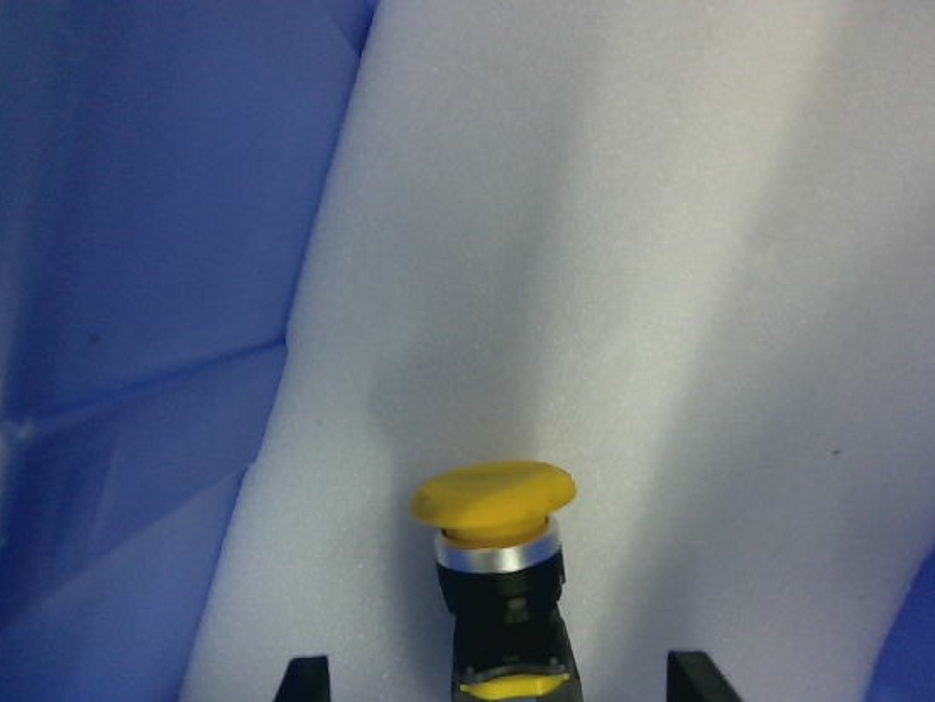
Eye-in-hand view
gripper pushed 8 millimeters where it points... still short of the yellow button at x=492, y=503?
Yes
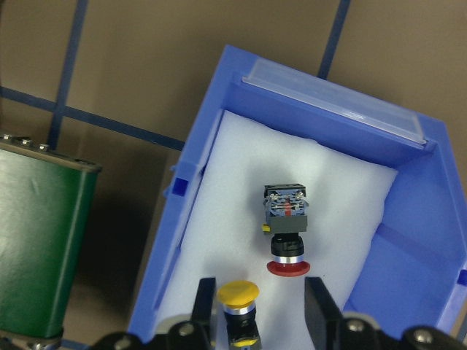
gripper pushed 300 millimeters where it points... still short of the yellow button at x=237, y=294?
No
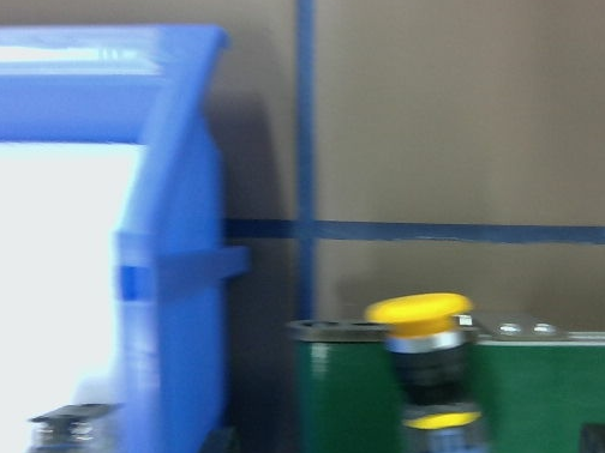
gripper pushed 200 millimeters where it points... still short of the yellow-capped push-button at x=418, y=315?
No
